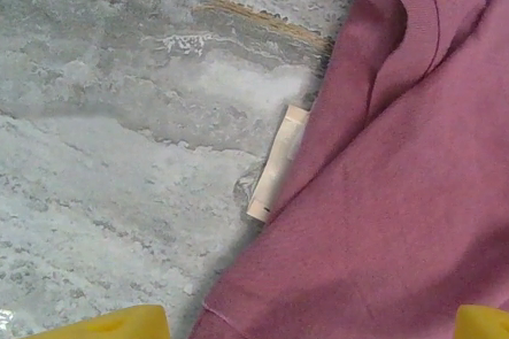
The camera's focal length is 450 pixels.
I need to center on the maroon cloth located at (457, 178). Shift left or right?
Right
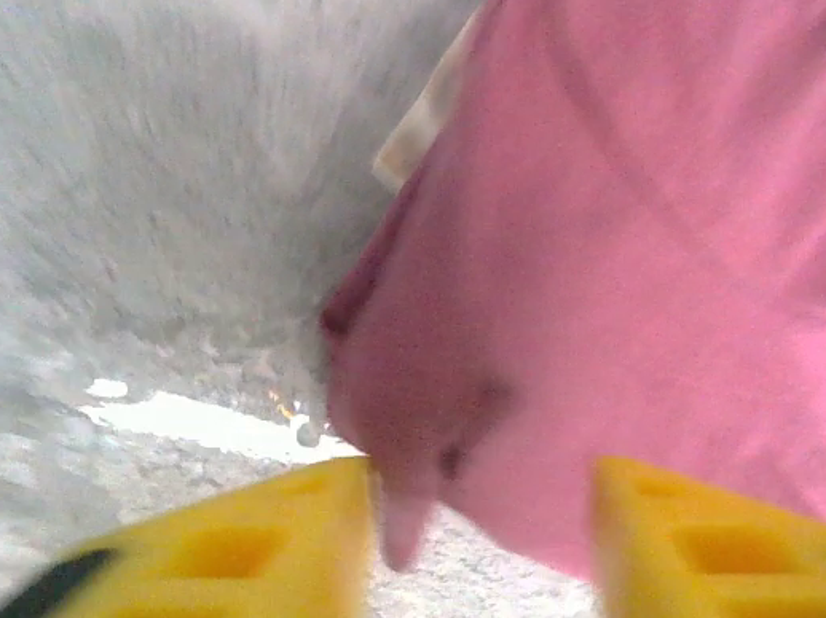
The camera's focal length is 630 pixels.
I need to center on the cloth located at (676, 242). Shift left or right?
Right
